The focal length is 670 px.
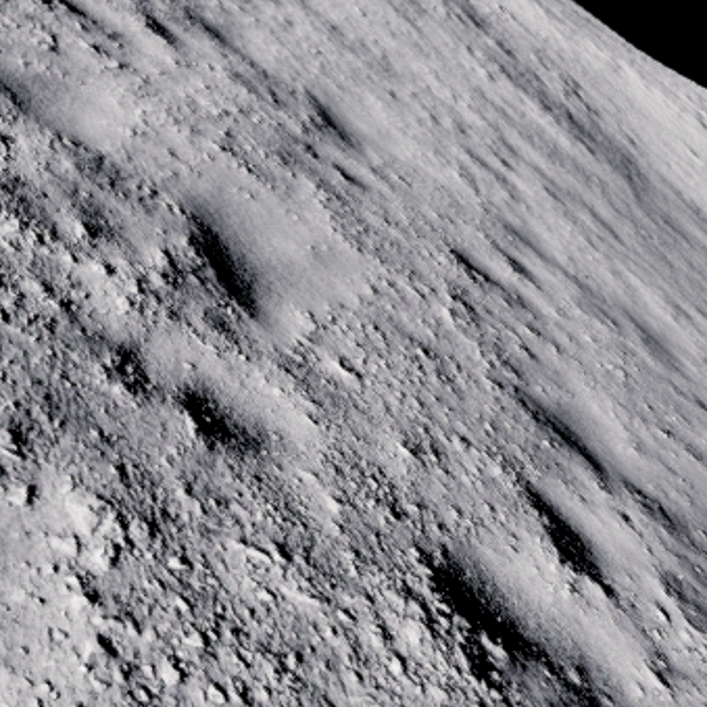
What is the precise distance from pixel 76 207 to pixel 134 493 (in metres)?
1.88

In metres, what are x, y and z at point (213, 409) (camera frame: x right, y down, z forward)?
(-0.60, 0.25, 2.78)

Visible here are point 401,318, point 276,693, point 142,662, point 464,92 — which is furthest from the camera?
point 464,92

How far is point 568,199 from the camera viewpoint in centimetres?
1154

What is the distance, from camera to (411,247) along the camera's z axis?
19.3ft

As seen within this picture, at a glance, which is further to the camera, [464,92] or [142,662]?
[464,92]

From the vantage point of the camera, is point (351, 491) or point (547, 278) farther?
point (547, 278)

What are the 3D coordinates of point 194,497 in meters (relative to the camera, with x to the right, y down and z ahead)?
(-0.58, 0.52, 2.31)

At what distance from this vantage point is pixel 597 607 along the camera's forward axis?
3235 mm

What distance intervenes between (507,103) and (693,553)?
11.8 m

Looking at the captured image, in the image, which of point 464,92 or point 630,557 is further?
point 464,92

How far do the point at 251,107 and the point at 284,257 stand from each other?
104 inches

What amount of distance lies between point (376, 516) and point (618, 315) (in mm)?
5936

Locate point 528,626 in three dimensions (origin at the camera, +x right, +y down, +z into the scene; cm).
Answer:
(73, 117, 282)

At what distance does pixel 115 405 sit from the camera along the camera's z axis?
8.07 ft

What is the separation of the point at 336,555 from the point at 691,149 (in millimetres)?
28707

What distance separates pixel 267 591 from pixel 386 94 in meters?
8.78

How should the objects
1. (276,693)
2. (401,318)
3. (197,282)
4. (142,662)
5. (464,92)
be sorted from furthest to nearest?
(464,92)
(401,318)
(197,282)
(276,693)
(142,662)

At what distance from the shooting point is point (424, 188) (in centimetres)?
761

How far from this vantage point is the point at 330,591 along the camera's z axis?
2.33 metres

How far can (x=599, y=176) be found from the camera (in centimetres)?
1446

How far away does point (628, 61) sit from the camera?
1410 inches

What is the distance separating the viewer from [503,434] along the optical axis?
13.5 feet
